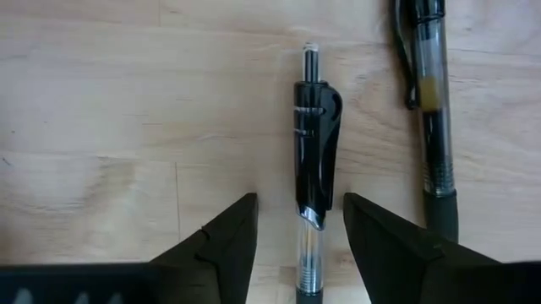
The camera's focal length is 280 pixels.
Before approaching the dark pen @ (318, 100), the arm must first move 0.4 centimeters right and 4.3 centimeters up.
